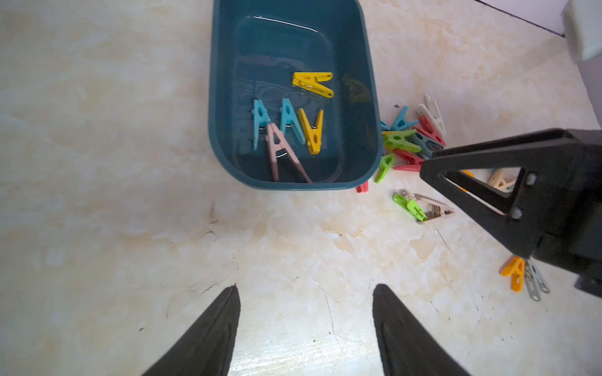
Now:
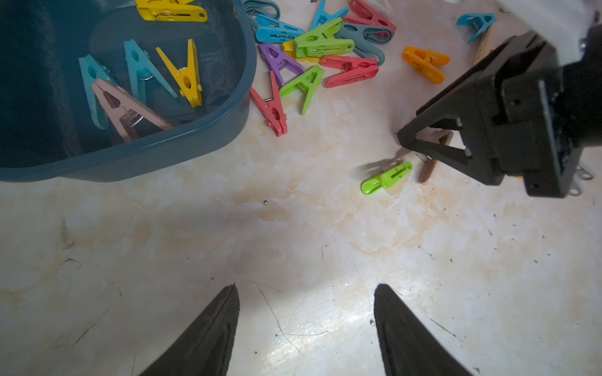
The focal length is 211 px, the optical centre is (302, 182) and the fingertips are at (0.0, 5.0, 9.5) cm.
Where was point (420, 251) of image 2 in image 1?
[431, 305]
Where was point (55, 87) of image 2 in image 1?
[232, 113]
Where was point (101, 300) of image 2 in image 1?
[225, 267]
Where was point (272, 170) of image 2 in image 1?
[349, 215]
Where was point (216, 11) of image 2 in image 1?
[338, 94]
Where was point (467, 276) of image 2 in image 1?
[457, 334]
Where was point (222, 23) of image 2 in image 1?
[342, 105]
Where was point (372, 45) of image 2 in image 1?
[429, 152]
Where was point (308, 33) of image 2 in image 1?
[395, 133]
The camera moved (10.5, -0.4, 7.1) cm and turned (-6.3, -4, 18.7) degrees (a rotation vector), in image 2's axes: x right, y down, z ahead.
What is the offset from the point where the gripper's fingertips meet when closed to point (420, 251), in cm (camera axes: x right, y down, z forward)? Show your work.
In image 1: (431, 305)
Lens distortion: small
With the camera's turn undone = (431, 305) rotated by (6.3, 4, -18.7) degrees = (475, 232)
Parallax in x = 475 − 420 = 55 px
Pixels from centre = 475 − 302 = 173 px
Depth = (focal length × move right − pixels from centre × move ahead) / parallax = (211 × 10.5 − 173 × 7.1) / 55 = (2215.5 − 1228.3) / 55 = 987.2 / 55 = 17.9 cm
Right of the camera ≈ 10.0 cm
Down from the camera ≈ 5.6 cm
From the fingertips = (right, down, depth) − fingertips = (10.0, 5.6, 17.9) − (0.0, 5.0, 9.5) = (10.0, 0.6, 8.4) cm
Between the fingers? no
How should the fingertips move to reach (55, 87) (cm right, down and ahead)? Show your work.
In image 1: (232, 113)
Lens distortion: small
With the camera's turn undone = (232, 113) rotated by (6.3, 4, -18.7) degrees = (223, 113)
Parallax in x = 223 − 55 = 168 px
Pixels from centre = 223 − 302 = -79 px
Depth = (focal length × move right − pixels from centre × move ahead) / parallax = (211 × 10.5 − (-79) × 7.1) / 168 = (2215.5 − (-560.9)) / 168 = 2776.4 / 168 = 16.5 cm
Right of the camera ≈ -19.4 cm
Down from the camera ≈ -6.9 cm
From the fingertips = (right, down, depth) − fingertips = (-19.4, -6.9, 16.5) − (0.0, 5.0, 9.5) = (-19.4, -11.9, 7.0) cm
Between the fingers? no
